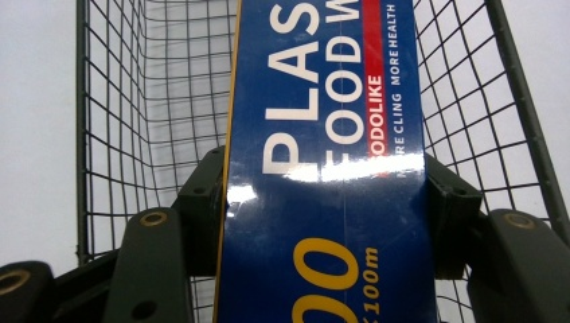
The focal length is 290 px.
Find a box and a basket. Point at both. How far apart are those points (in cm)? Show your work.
Box: at (326, 257), depth ≈ 7.0 cm
Basket: at (155, 43), depth ≈ 19.3 cm
Difference across the image ≈ 14.0 cm
Depth difference = 19.3 - 7.0 = 12.3 cm
Total distance = √(difference across the image² + depth difference²) = √(14.0² + 12.3²) = 18.6 cm
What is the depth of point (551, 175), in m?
0.089
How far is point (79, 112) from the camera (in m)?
0.097
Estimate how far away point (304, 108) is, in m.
0.079
